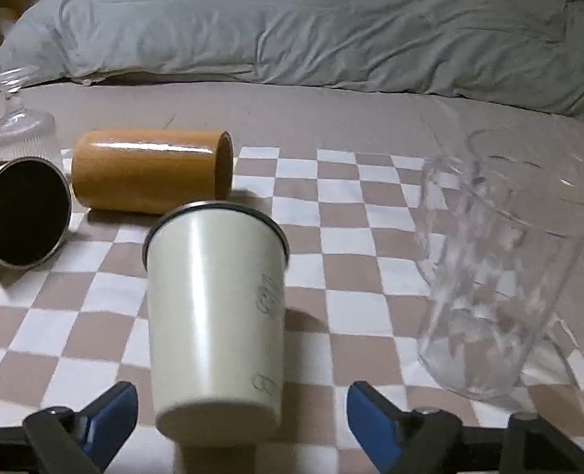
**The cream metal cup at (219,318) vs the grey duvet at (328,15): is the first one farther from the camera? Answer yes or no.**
no

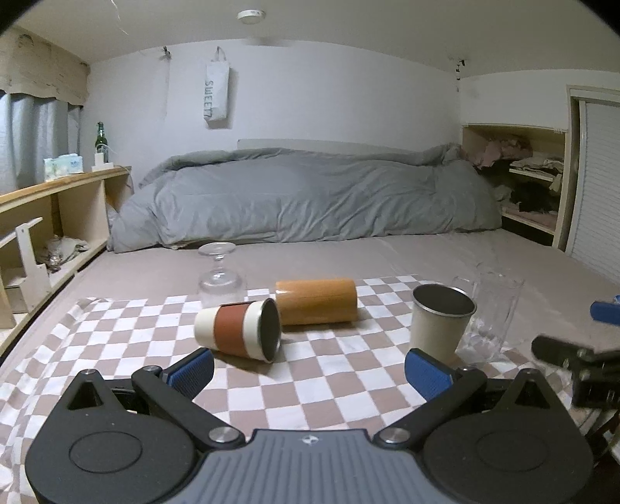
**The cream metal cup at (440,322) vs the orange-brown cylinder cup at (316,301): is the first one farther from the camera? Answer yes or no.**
no

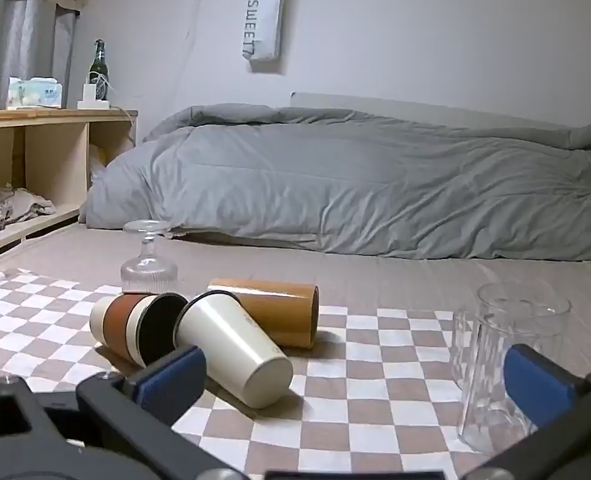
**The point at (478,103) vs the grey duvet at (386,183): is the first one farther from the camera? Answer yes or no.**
yes

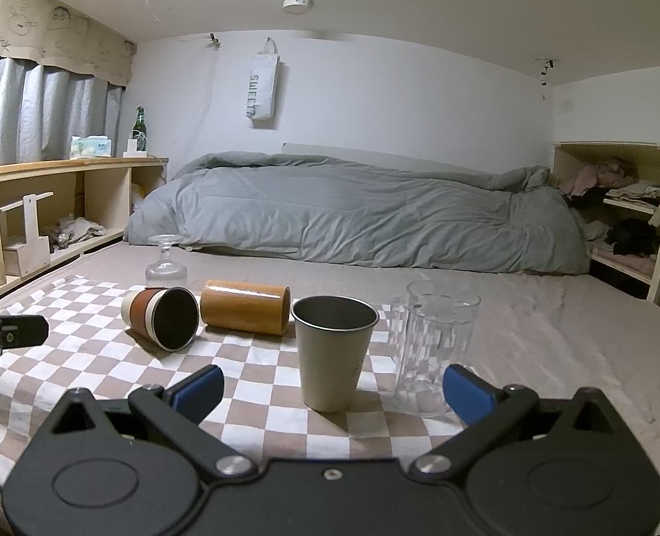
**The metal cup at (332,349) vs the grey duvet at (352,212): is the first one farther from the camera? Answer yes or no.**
no

